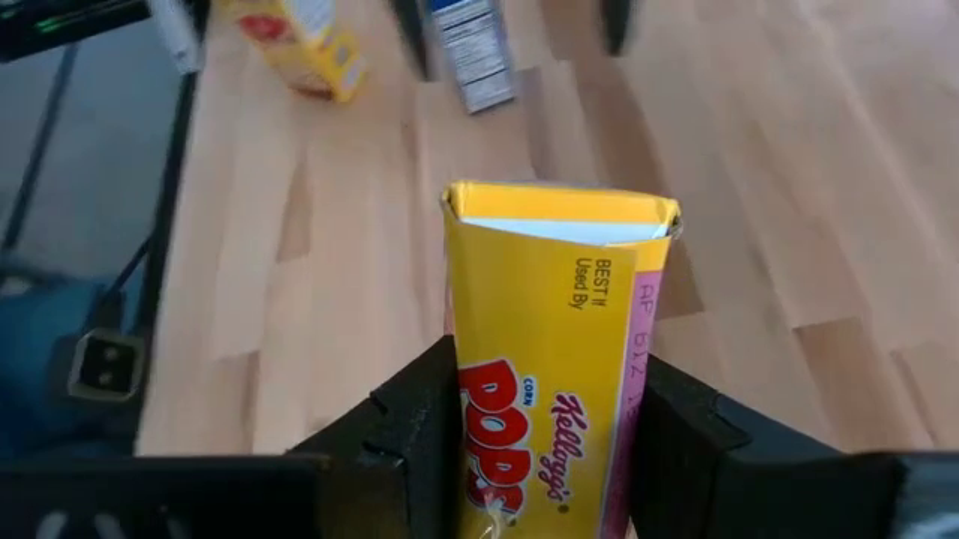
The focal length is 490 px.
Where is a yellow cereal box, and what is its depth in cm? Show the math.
Pixel: (558, 249)
Edge pixels: (457, 360), (645, 360)
Span in pixels = 645 − 457 = 188 px
Real span ≈ 2.9 cm
Depth = focal length × real span / span in pixels = 490 × 2.9 / 188 = 7.6 cm
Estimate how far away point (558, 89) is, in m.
0.391
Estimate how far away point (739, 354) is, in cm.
28.7
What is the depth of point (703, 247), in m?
0.316
